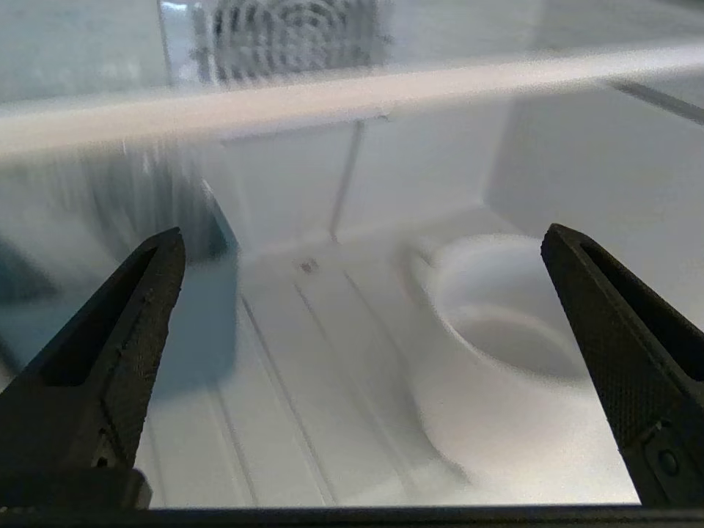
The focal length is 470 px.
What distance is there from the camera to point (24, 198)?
6.28 inches

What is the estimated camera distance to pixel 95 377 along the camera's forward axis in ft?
0.23

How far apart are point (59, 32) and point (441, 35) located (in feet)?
0.59

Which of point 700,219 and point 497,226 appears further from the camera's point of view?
point 497,226

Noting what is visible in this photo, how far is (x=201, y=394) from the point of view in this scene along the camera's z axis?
0.703 feet

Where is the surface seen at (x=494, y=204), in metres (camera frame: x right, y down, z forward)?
(0.099, -0.042, 0.334)

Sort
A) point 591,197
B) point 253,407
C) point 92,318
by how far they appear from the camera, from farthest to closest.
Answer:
point 591,197 > point 253,407 > point 92,318

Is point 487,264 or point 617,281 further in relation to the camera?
point 487,264

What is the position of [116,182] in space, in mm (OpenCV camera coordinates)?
(-93, -32, 181)

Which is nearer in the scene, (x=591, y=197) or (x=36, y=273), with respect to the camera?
(x=36, y=273)

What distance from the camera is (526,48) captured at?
26.8 centimetres

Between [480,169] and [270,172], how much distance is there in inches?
5.83

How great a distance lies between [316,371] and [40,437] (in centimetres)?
17.1

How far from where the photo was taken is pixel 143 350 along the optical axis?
0.283 feet

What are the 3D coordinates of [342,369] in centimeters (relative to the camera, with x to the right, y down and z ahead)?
(-0.5, 5.1, 22.9)

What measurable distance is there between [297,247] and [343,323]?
2.52 inches

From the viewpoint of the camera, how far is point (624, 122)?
23.9 cm

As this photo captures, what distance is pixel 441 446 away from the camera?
0.654ft

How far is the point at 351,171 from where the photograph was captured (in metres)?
0.28

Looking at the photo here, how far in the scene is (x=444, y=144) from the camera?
0.985 ft

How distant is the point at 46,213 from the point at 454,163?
235 millimetres

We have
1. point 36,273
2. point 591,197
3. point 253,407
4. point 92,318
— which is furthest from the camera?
point 591,197

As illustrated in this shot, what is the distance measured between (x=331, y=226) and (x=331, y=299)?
5.5 cm
